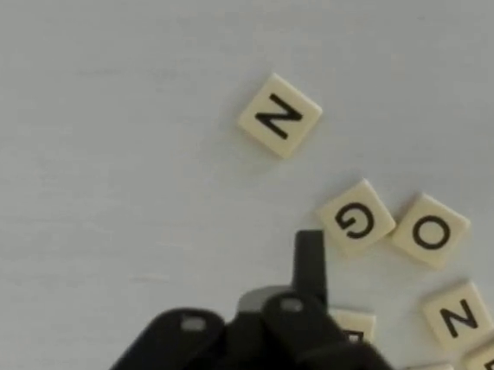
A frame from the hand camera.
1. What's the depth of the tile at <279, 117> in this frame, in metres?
0.19 m
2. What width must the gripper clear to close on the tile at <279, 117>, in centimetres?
2 cm
